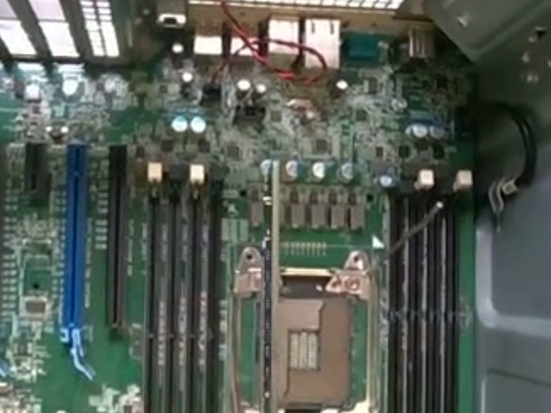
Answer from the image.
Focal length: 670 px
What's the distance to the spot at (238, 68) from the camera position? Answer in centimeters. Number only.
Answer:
35.1
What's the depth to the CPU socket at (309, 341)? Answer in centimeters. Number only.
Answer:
34.0
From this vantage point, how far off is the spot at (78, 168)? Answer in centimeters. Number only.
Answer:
32.4
